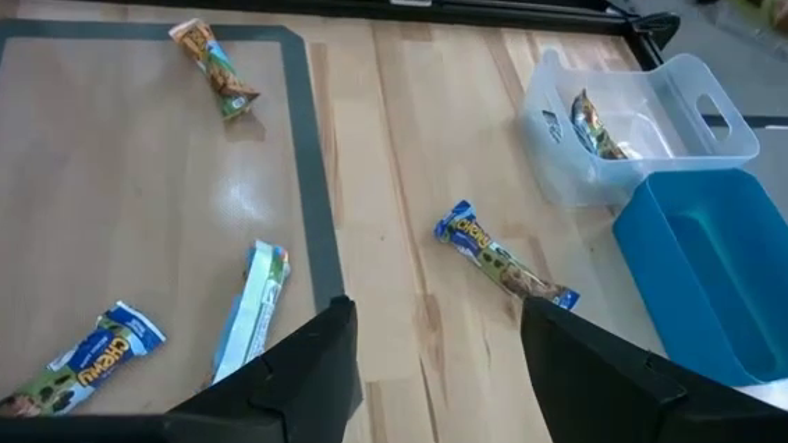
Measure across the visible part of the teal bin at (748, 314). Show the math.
Physical span ≈ 19.8 cm
Edges: (685, 172), (777, 377)
Span in the image = √((777 − 685)² + (377 − 172)²) = 225 px
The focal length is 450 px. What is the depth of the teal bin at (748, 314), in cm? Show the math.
Depth = focal length × physical span / span in the image = 450 × 19.8 / 225 = 39.6 cm
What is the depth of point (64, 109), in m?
0.394
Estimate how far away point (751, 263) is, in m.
0.426
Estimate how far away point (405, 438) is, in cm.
31.7
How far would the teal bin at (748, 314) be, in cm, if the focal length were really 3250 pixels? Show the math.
Depth = focal length × physical span / span in the image = 3250 × 19.8 / 225 = 286.0 cm
